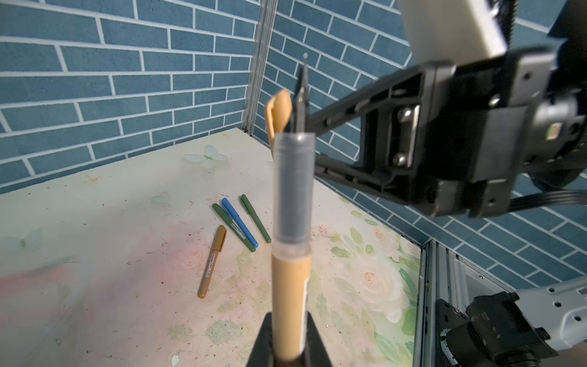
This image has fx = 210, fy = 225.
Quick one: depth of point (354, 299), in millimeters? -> approximately 401 mm
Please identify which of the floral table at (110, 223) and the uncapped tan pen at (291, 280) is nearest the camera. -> the uncapped tan pen
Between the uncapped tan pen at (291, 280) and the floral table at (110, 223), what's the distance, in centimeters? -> approximately 44.5 cm
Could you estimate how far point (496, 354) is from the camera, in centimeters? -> approximately 28.4 cm
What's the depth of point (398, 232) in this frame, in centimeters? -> approximately 68.4 cm
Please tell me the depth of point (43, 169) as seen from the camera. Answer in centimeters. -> approximately 36.9 cm
